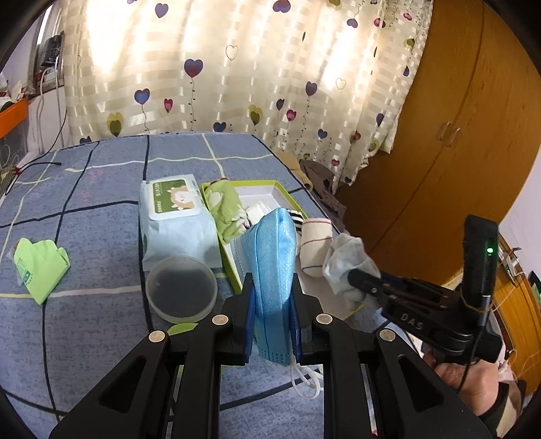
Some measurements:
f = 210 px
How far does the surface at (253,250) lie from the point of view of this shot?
11.0 centimeters
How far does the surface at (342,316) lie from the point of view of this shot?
25.6 centimeters
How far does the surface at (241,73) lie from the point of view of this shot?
52.6 centimeters
